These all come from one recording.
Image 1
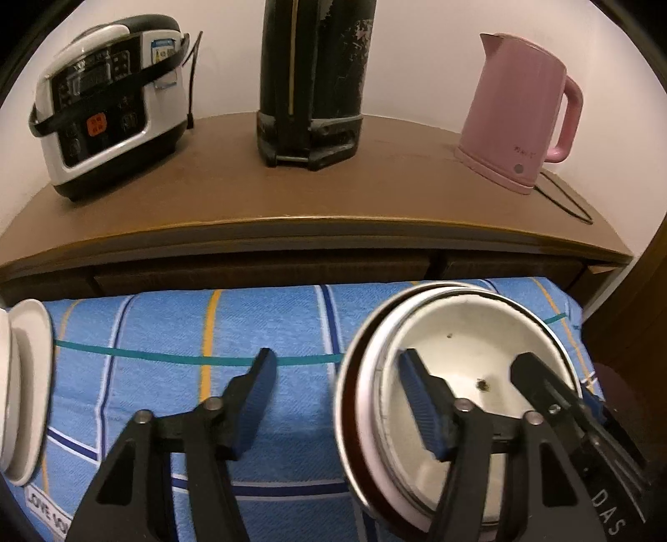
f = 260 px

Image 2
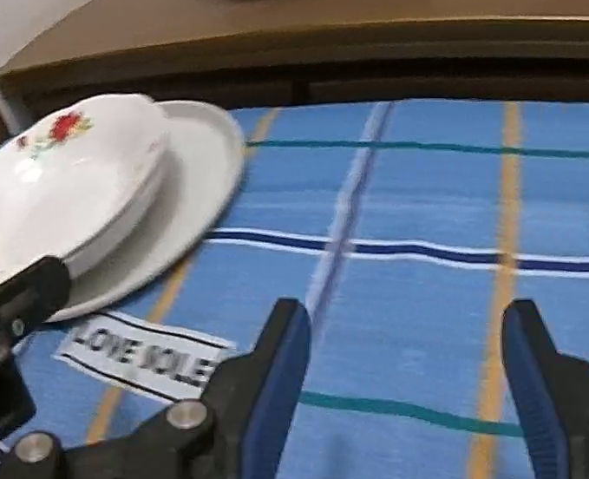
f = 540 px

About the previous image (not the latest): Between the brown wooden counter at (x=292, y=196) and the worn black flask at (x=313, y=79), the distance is 103 mm.
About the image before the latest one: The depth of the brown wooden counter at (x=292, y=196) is 185 mm.
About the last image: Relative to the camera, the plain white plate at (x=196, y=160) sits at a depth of 342 mm.
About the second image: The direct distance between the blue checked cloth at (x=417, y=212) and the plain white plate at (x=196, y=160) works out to 157 mm.
